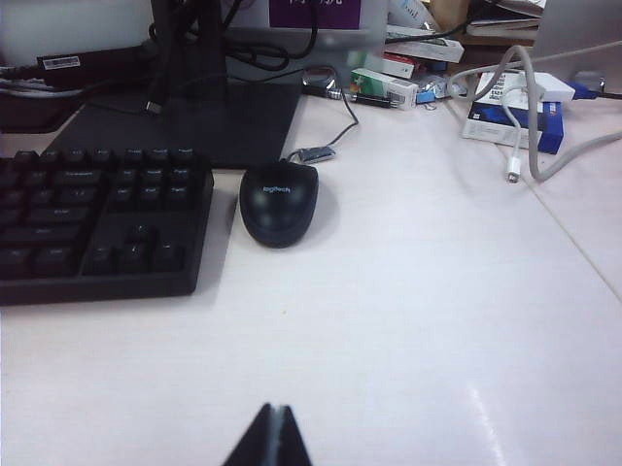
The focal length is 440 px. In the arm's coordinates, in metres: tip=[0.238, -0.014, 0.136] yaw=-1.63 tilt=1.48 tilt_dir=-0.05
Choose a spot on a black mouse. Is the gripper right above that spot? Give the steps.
Black mouse: at (277, 191)
Where the gripper would land: below the picture
Offset right in the picture ~ -0.026 m
Offset up in the picture ~ 0.231 m
Picture right, in the arm's axes = (cos(yaw), sin(yaw)) = (cos(-1.63), sin(-1.63)) = (-0.059, -0.998)
Picture up, in the arm's axes = (-sin(yaw), cos(yaw)) = (0.998, -0.059)
Move = offset right * picture right + offset up * picture up = -0.026 * (-0.059, -0.998) + 0.231 * (0.998, -0.059) = (0.232, 0.012) m
New position = tip + move = (0.238, -0.014) + (0.232, 0.012) = (0.470, -0.002) m
Length of the move = sqrt(0.232**2 + 0.012**2) = 0.232 m
Lined up (within 0.02 m)? 0.232 >= 0.02, so no
